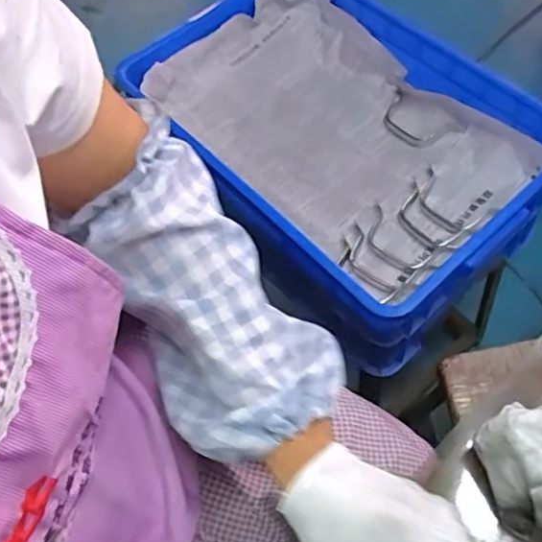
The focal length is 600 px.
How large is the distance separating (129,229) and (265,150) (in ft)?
1.72

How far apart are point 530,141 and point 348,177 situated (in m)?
0.25

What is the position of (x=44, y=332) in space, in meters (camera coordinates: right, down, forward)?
(-0.102, 0.028, 0.278)

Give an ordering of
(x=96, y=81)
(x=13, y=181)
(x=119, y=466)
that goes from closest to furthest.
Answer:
(x=13, y=181)
(x=96, y=81)
(x=119, y=466)

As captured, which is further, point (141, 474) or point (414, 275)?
point (414, 275)

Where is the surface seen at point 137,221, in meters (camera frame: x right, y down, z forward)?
(-0.083, -0.032, 0.381)

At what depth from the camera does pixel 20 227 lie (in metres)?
0.26

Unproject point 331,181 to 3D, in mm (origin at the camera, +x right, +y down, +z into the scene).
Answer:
(85, -125, 833)

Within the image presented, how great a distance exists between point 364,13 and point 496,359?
53.1cm

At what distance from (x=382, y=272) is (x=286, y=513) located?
1.432 feet

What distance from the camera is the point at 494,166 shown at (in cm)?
80.3

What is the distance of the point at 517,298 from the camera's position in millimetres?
1425

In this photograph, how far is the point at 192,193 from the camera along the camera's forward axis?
0.41 metres

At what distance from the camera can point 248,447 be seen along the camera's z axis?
0.37m

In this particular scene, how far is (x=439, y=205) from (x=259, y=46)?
1.255 feet

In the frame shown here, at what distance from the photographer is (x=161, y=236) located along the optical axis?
0.40 metres

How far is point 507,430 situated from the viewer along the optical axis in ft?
1.24

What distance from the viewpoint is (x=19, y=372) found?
0.27 m

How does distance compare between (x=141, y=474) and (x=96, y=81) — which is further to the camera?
(x=141, y=474)

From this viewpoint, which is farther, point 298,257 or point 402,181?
point 402,181

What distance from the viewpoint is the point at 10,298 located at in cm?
25.9

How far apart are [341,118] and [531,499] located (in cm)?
64.3

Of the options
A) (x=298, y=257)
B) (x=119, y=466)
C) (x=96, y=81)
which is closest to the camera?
(x=96, y=81)
